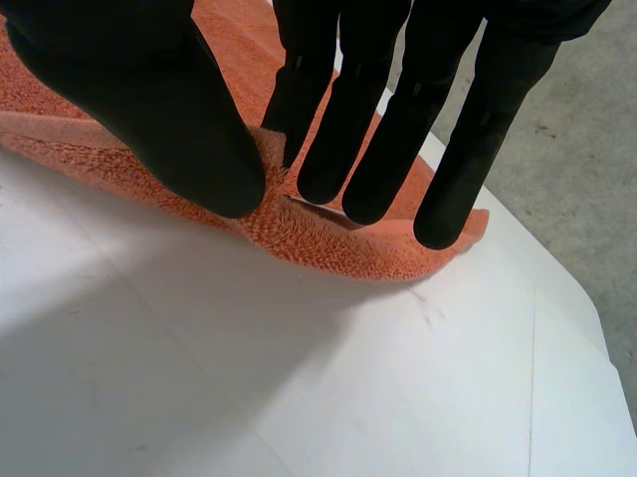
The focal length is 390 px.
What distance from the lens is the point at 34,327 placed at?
124 millimetres

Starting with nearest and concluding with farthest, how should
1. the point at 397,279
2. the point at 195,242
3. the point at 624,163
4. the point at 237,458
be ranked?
the point at 237,458 → the point at 195,242 → the point at 397,279 → the point at 624,163

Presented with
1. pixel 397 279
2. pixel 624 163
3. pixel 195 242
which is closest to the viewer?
pixel 195 242

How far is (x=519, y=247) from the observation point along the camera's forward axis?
1.598ft

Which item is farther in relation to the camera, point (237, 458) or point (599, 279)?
point (599, 279)

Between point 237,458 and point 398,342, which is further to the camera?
point 398,342

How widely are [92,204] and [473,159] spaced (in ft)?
0.493

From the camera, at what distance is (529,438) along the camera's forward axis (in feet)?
0.798

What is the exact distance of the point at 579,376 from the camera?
350mm

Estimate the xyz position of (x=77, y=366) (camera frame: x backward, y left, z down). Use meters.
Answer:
(-0.124, 0.076, 0.042)

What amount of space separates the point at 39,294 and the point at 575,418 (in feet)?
1.162

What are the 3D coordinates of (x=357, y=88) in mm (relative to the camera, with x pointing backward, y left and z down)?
(-129, -14, -48)

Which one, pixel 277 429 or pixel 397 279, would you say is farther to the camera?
pixel 397 279

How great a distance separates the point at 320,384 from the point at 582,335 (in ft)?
1.275

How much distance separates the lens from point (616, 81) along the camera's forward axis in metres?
0.485

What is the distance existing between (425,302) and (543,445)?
0.375 feet

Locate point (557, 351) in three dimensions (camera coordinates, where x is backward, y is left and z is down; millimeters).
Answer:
(-355, -222, 106)

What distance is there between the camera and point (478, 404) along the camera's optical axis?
0.234 metres

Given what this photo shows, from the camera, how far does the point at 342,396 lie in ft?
0.588

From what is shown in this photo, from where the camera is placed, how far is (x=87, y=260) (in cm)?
14.8

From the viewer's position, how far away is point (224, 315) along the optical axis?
0.168 metres

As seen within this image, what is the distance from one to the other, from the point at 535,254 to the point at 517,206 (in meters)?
0.095

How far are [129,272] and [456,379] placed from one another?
19.4 centimetres
